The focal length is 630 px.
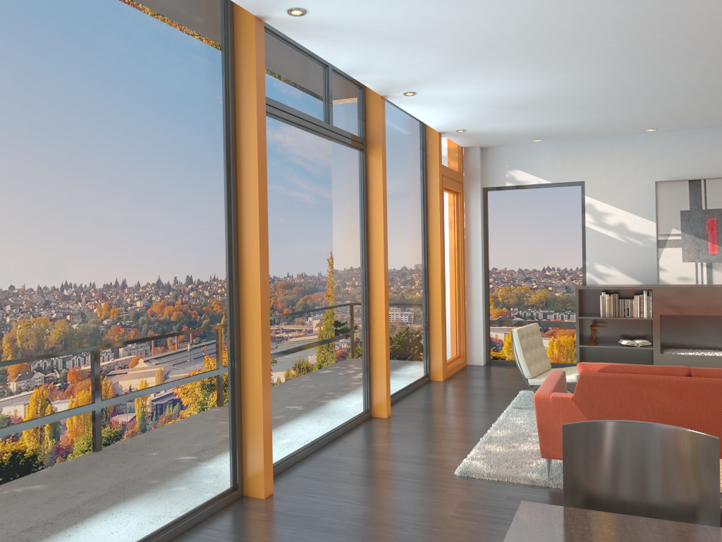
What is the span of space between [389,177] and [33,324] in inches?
181

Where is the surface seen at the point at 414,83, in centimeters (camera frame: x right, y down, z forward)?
(49, -166, 570)

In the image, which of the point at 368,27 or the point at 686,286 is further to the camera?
the point at 686,286

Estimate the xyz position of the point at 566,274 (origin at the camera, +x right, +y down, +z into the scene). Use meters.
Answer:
(2.87, 0.13, 8.74)

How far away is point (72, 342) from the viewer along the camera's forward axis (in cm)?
294

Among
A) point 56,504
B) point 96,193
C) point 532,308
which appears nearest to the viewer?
point 56,504

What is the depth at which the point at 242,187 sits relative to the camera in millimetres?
4115

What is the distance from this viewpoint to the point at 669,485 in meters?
2.09

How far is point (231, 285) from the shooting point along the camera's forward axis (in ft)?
13.4

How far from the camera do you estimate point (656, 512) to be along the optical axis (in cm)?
211

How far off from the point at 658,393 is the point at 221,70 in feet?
11.2

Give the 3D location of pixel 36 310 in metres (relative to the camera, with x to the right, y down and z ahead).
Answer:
(-1.44, 0.20, 2.77)

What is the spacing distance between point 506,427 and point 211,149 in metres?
3.52

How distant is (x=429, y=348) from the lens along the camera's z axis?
797cm

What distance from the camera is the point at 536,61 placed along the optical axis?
16.8ft

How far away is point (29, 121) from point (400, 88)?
3741mm

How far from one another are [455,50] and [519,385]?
4.31 metres

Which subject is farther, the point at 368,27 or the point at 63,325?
the point at 368,27

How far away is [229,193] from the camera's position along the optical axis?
4.09m

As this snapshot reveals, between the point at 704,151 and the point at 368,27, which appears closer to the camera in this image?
the point at 368,27

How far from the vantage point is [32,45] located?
2769 mm

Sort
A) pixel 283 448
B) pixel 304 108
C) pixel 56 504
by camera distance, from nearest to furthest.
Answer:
pixel 56 504 < pixel 283 448 < pixel 304 108

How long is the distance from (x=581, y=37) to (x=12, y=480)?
4459 millimetres
